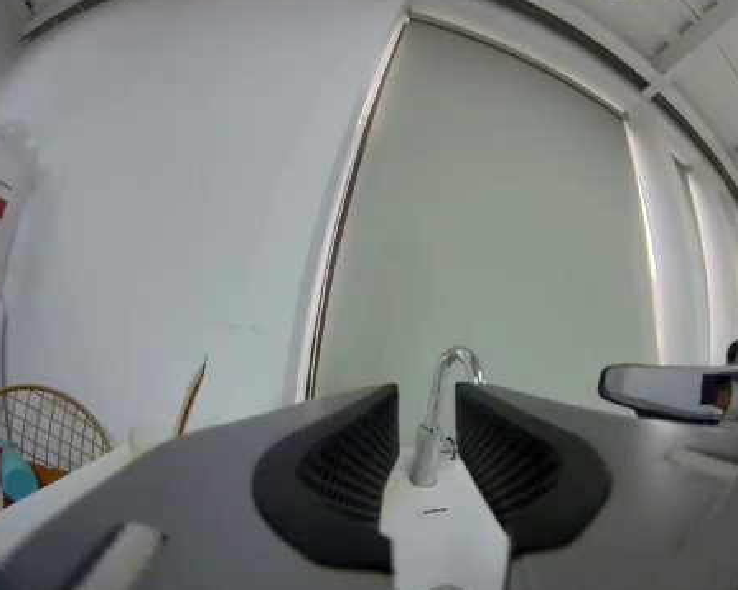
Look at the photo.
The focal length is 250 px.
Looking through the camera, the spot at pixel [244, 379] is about 17.4 in away.
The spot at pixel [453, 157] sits 27.9 in from the camera.
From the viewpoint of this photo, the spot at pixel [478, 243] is 26.6 in away.
